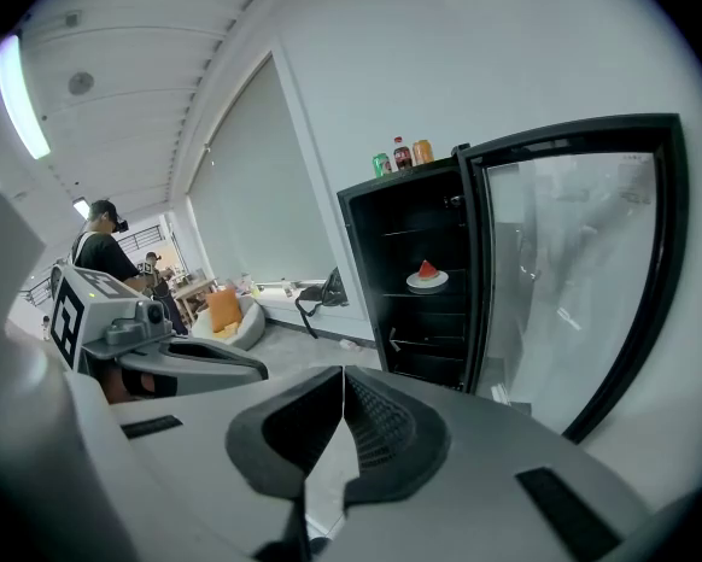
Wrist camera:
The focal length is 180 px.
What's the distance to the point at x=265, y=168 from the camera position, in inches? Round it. 51 inches
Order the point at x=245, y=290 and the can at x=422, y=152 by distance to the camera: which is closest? The can at x=422, y=152
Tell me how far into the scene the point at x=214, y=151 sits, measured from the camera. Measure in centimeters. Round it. 165 centimeters
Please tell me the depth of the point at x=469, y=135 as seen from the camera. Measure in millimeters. 481 millimeters
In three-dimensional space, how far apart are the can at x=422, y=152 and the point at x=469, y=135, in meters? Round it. 0.19 meters
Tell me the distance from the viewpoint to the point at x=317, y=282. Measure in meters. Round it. 1.55 meters
